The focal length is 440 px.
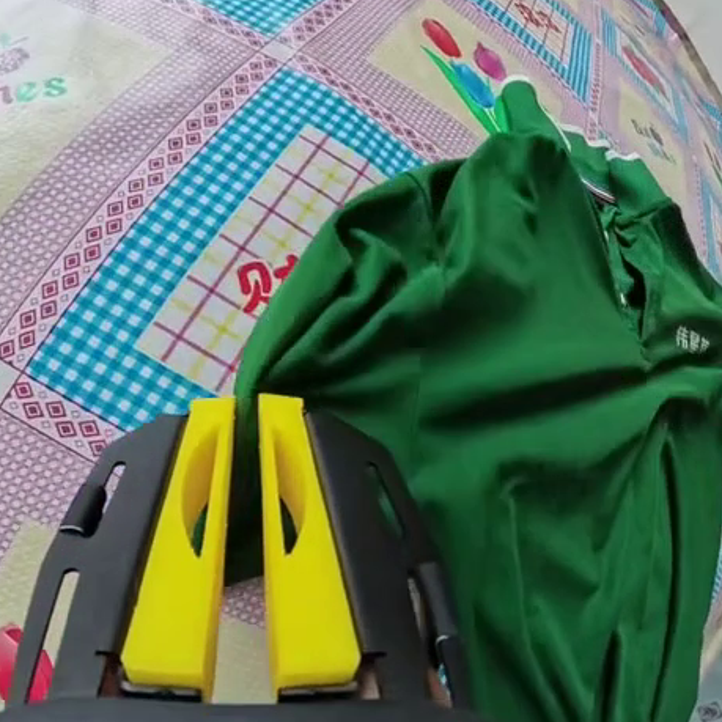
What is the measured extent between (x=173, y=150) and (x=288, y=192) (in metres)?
0.073

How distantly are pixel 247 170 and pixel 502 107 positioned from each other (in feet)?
0.924

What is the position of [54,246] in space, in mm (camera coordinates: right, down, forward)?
(-155, -65, 188)

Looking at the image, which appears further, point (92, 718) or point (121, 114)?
point (121, 114)

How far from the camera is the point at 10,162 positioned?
181 millimetres

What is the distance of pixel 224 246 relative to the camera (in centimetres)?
23.3

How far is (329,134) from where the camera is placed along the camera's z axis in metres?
0.281

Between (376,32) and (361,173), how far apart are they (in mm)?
169

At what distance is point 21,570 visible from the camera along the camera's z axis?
154 mm

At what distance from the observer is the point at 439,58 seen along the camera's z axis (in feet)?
1.187

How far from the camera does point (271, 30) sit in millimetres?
281

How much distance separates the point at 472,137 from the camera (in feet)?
1.153

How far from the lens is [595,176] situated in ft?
1.418

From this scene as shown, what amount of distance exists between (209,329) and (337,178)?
0.133m

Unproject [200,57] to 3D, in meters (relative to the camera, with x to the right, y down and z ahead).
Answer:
(-0.095, -0.210, 0.249)

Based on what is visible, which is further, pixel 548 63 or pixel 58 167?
pixel 548 63

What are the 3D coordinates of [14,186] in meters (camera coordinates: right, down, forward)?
(-0.180, -0.103, 0.181)

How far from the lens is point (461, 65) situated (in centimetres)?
37.6

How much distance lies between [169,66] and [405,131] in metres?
0.174

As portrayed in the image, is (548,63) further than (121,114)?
Yes

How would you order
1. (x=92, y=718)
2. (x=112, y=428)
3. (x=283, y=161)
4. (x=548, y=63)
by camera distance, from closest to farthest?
(x=92, y=718) → (x=112, y=428) → (x=283, y=161) → (x=548, y=63)

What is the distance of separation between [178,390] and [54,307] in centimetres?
7.8

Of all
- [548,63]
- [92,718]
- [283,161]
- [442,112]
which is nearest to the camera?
[92,718]
